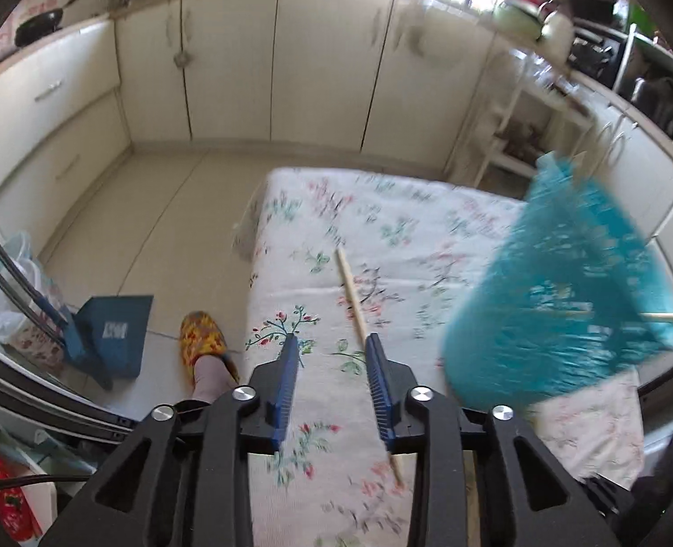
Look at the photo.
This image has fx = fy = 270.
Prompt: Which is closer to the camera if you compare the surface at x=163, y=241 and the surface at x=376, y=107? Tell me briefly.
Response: It's the surface at x=163, y=241.

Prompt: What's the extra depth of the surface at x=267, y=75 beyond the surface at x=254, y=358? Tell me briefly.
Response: Looks like 59.6 cm.

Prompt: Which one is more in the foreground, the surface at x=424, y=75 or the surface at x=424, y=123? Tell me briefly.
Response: The surface at x=424, y=75, by the look of it.

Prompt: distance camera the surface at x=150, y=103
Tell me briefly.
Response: About 79.9 cm from the camera.

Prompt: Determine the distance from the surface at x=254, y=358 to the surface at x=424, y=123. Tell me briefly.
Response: approx 103.5 cm

